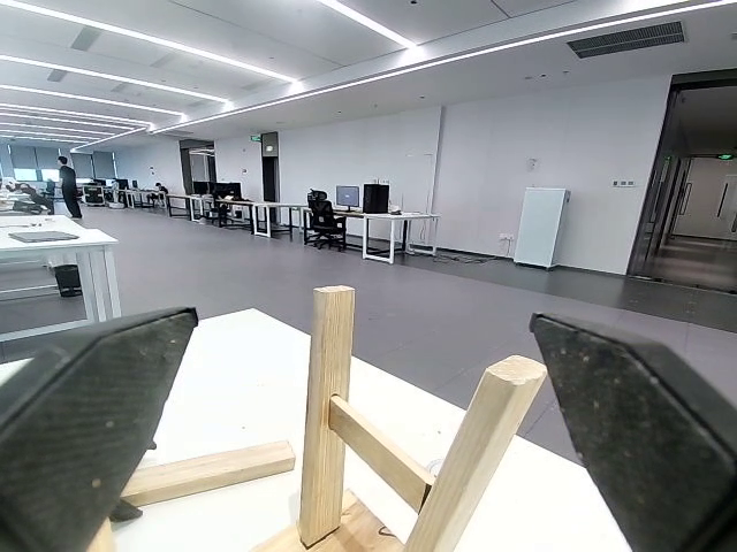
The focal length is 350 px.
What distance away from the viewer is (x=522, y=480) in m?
0.39

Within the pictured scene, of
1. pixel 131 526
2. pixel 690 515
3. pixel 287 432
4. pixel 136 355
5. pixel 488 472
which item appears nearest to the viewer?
pixel 690 515

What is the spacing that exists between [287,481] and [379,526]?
4.38 inches

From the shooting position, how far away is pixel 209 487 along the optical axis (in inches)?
13.91

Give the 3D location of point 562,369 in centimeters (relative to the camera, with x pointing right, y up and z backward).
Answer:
(4.5, -1.7, -8.1)

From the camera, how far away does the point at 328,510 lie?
0.963 ft

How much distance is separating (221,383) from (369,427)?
0.39 m

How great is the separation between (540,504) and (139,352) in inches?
16.61

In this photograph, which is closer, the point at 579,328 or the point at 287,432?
the point at 579,328

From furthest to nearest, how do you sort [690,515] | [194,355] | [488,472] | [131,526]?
[194,355] > [131,526] > [488,472] > [690,515]

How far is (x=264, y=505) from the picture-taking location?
33.9 centimetres

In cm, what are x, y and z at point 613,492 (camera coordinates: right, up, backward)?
(4.5, -3.7, -6.4)

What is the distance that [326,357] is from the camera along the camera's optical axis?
0.868ft

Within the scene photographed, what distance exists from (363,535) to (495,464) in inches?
7.09

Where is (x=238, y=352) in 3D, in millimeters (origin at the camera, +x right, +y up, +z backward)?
(-240, -108, -650)

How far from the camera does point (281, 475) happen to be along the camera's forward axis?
1.237 feet

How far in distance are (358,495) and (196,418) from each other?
0.25m

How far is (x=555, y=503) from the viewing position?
0.36 meters

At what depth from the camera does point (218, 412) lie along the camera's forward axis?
48.5 cm

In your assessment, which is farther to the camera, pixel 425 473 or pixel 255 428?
pixel 255 428

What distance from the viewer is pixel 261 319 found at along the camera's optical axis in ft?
2.69

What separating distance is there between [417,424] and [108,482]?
1.501 feet

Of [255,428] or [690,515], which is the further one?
[255,428]
